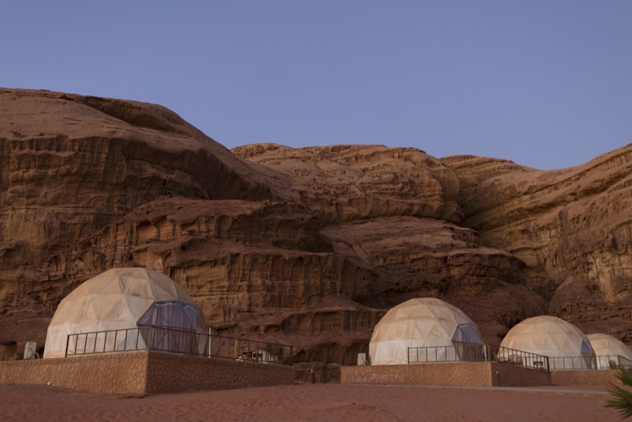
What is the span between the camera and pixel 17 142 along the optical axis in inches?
1888

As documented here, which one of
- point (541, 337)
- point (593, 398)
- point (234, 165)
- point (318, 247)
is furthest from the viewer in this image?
point (234, 165)

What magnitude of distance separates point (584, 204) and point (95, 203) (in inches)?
1809

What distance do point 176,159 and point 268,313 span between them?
63.2ft

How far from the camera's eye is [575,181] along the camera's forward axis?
73.5m

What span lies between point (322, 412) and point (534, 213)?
65.2m

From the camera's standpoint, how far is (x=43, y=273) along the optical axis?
45.3 m

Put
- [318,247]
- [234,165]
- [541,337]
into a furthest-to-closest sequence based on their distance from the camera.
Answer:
[234,165]
[318,247]
[541,337]

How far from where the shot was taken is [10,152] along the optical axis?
158 ft

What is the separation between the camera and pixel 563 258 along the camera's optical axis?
67570 millimetres

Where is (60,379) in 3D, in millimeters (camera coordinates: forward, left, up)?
(21912, 8273, -5438)

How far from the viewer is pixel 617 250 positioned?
58299 mm

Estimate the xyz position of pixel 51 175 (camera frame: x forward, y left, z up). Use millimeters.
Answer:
(48100, 18819, 2518)

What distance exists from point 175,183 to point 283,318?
18.6 metres

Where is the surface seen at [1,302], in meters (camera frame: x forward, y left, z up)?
(44.79, 20.81, -6.07)

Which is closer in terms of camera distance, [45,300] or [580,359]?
[580,359]

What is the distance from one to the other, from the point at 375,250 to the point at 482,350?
36212 mm

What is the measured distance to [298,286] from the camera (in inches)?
1621

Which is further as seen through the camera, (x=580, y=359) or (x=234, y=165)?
(x=234, y=165)

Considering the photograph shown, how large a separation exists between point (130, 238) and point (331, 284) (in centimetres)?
1348

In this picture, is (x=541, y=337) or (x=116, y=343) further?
(x=541, y=337)

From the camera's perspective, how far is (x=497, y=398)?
20952 mm

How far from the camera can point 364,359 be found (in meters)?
33.8
